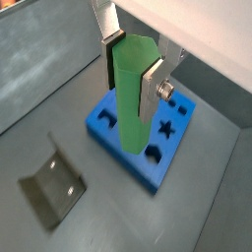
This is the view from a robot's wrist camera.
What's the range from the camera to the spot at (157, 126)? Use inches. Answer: Roughly 16.1 in.
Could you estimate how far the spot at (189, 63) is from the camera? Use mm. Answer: Roughly 498 mm.
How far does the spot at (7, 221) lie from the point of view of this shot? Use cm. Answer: Roughly 35.2 cm.
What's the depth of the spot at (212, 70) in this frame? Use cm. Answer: Roughly 46.1 cm.
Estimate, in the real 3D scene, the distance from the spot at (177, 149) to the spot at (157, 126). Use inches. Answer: Roughly 3.3 in.
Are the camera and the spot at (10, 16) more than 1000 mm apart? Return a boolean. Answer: False
